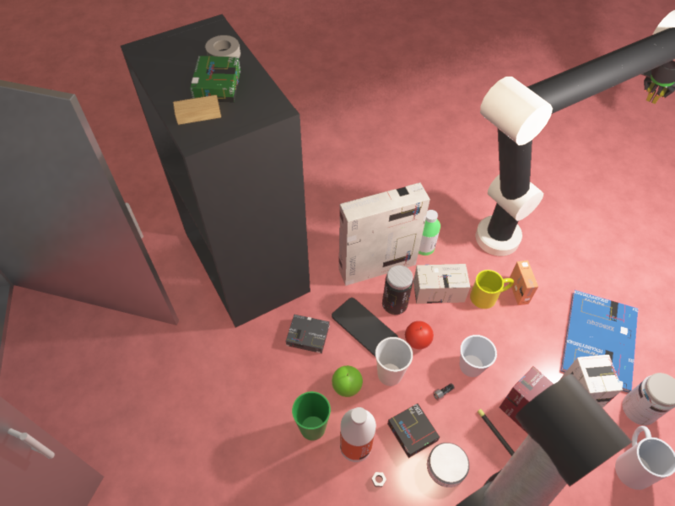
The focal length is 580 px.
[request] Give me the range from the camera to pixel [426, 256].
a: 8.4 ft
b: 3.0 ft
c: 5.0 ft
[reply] c
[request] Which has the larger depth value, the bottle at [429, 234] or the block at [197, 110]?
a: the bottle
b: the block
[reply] a
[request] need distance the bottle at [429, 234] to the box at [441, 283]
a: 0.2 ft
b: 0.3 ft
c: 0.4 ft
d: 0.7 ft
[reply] c
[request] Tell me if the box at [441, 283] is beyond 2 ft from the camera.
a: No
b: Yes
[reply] b
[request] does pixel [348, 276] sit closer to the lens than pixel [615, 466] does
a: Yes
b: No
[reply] b
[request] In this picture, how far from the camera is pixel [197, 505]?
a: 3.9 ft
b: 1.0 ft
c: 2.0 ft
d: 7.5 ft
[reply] a
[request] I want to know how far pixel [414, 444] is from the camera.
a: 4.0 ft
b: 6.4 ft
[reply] a
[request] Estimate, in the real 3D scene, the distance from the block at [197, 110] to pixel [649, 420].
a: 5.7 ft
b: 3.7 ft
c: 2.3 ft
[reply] b
